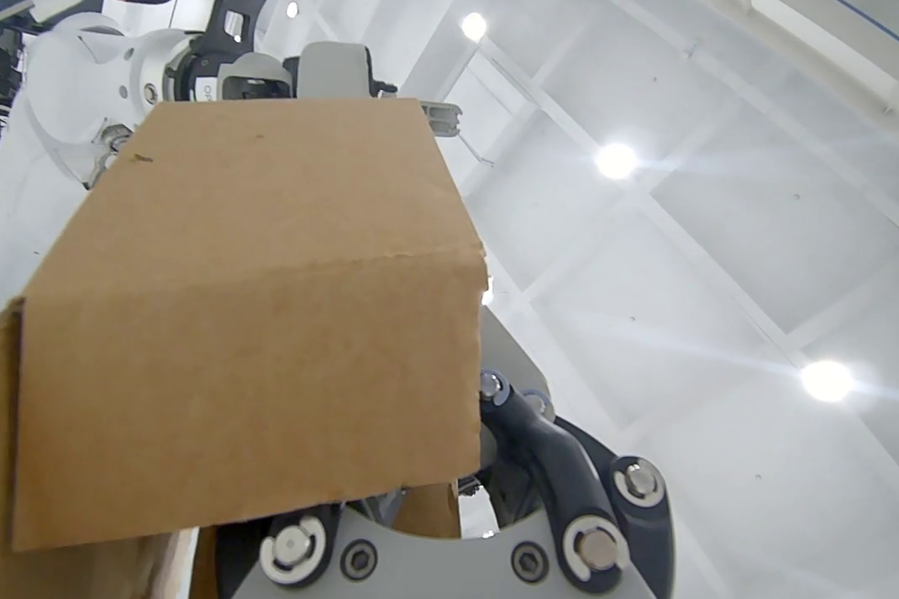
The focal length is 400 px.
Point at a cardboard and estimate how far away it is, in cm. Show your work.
Location: (253, 321)
Edge pixels: (23, 329), (478, 316)
Size in pixels = sqrt((478 - 23)^2 + (329 - 316)^2) = 455 px
Actual size: about 7.2 cm
Distance = focal length * actual size / size in pixels = 400 * 7.2 / 455 = 6.3 cm
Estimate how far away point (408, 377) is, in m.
0.067
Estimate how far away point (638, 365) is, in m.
4.789
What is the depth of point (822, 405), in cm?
356.0
